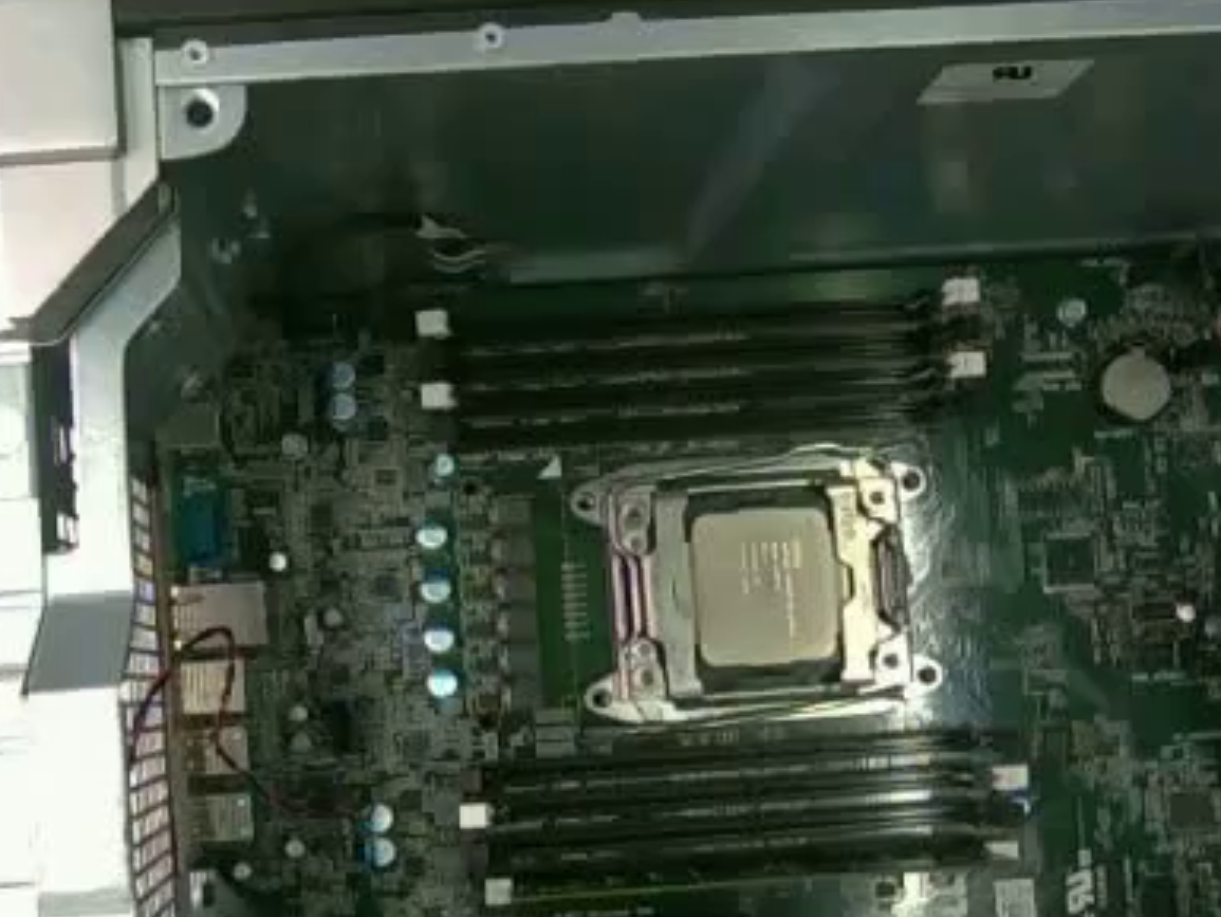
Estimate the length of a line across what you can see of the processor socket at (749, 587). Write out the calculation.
Actual size ~ 8.3 cm
Edge pixels: (613, 596), (904, 577)
Size in pixels = sqrt((904 - 613)**2 + (596 - 577)**2) = 292 px
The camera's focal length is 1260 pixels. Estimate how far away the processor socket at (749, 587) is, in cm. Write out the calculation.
Depth = focal length * actual size / size in pixels = 1260 * 8.3 / 292 = 35.8 cm
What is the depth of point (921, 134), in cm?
27.4
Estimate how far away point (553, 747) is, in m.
0.356
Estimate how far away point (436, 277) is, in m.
0.352
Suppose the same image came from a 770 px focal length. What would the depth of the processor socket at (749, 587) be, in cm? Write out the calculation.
Depth = focal length * actual size / size in pixels = 770 * 8.3 / 292 = 21.9 cm
